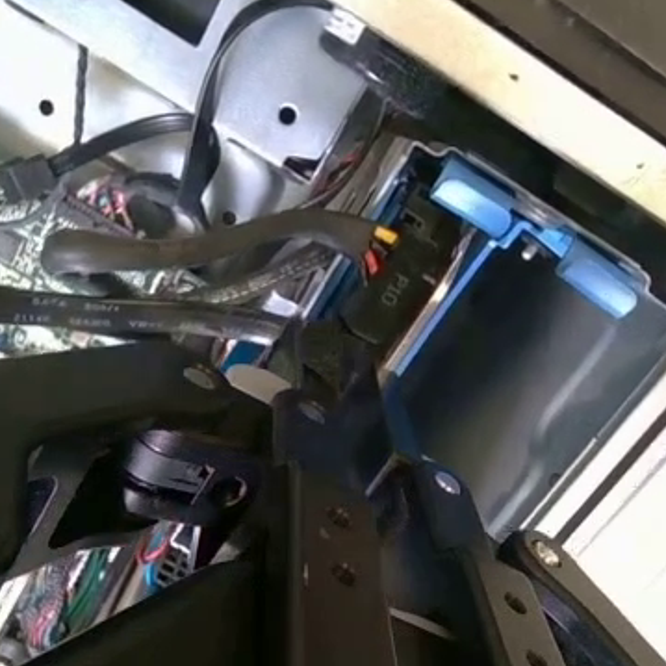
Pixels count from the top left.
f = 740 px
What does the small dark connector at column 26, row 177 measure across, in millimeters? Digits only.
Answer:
19
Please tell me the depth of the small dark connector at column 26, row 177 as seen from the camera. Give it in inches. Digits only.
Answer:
10.1
